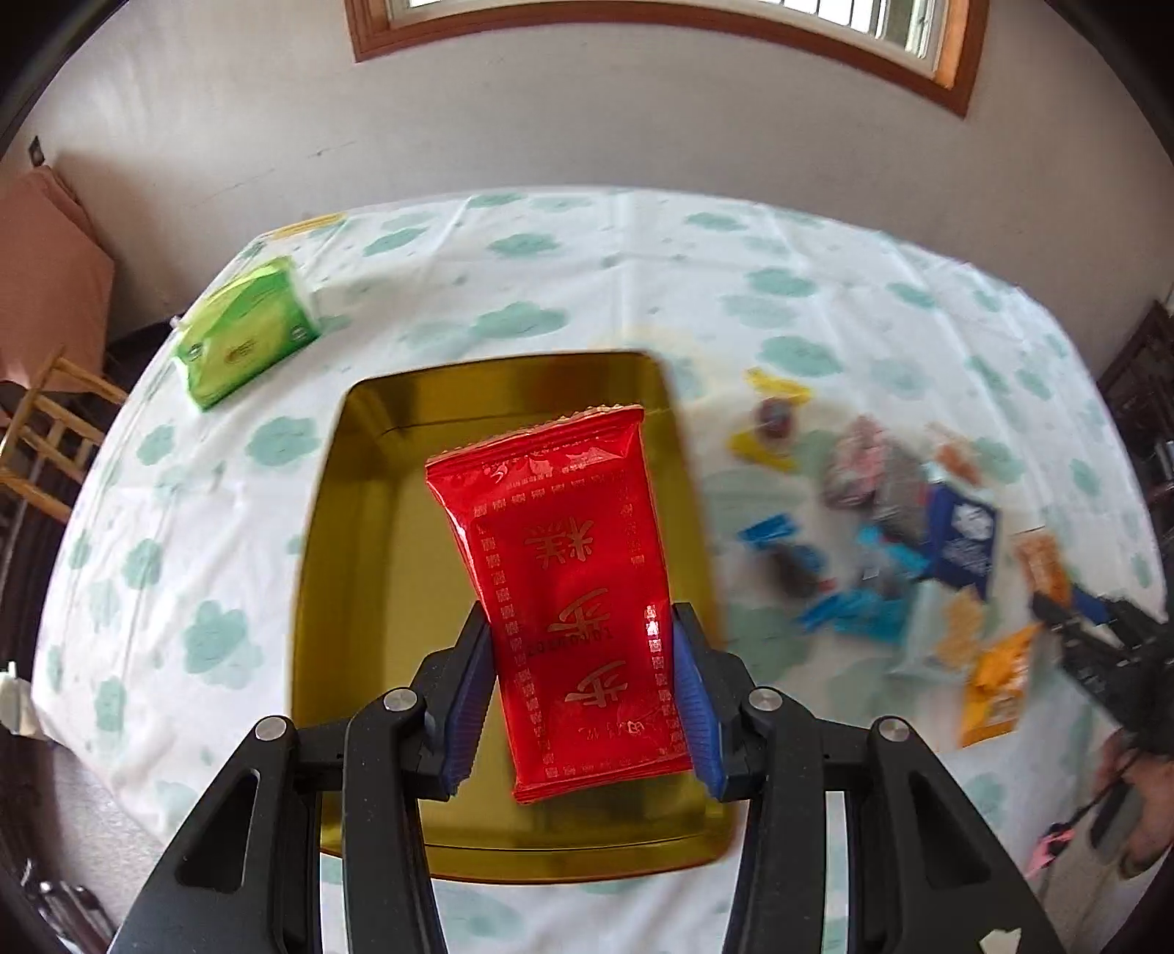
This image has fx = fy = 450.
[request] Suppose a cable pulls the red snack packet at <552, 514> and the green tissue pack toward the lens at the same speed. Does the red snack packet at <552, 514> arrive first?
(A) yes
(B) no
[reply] A
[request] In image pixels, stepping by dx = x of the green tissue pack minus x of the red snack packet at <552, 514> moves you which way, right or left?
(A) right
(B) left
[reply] B
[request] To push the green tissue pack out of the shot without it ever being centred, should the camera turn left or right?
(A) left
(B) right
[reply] B
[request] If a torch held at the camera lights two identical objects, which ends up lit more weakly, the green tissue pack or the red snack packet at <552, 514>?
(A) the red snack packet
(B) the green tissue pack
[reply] B
